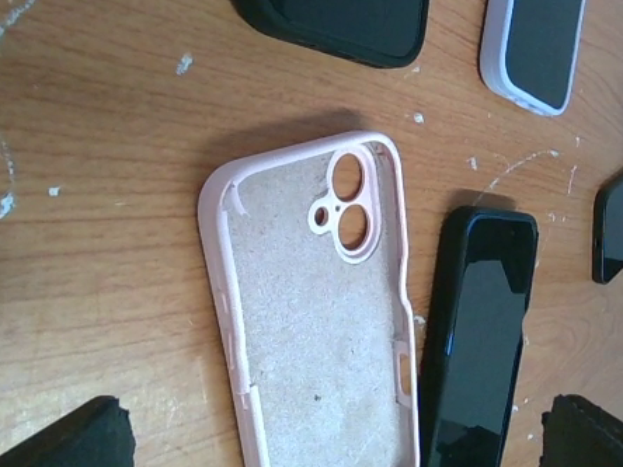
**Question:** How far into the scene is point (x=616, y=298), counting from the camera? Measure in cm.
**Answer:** 43.7cm

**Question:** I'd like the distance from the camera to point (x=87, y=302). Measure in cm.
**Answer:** 13.1cm

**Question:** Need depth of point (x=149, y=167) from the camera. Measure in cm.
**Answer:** 13.7cm

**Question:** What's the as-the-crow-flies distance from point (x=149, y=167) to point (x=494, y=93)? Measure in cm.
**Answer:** 17.0cm

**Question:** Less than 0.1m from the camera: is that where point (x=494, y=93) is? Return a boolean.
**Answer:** False

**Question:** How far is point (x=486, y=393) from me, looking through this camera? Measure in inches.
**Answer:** 10.4in

